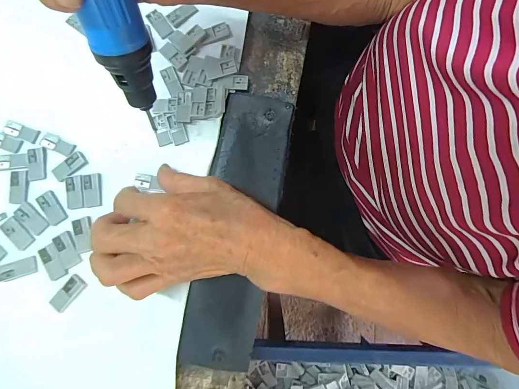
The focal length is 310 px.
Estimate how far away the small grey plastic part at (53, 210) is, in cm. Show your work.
Opposite edges: (43, 193), (61, 222)
Physical size ≈ 2.8 cm
Apparent size = √((61 − 43)² + (222 − 193)²) = 34 px
Depth = focal length × physical size / apparent size = 310 × 2.8 / 34 = 25.5 cm
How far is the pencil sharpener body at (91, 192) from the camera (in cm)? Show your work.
Opposite edges: (91, 173), (94, 207)
Physical size ≈ 2.8 cm
Apparent size = √((94 − 91)² + (207 − 173)²) = 34 px
Depth = focal length × physical size / apparent size = 310 × 2.8 / 34 = 25.5 cm
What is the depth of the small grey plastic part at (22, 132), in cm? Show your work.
Opposite edges: (5, 125), (37, 138)
Physical size ≈ 3.1 cm
Apparent size = √((37 − 5)² + (138 − 125)²) = 35 px
Depth = focal length × physical size / apparent size = 310 × 3.1 / 35 = 27.5 cm
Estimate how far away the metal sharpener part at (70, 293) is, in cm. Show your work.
Opposite edges: (82, 278), (54, 310)
Physical size ≈ 3.4 cm
Apparent size = √((82 − 54)² + (310 − 278)²) = 43 px
Depth = focal length × physical size / apparent size = 310 × 3.4 / 43 = 24.5 cm
